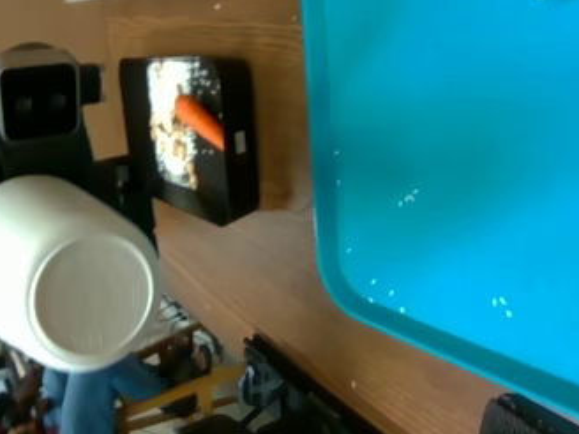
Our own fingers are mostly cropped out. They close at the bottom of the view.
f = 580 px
[request] How far is the teal tray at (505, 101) from where the picture was taken?
[reply] 358 mm
[request] Check: the teal tray lies to the left of the end effector?
[reply] no
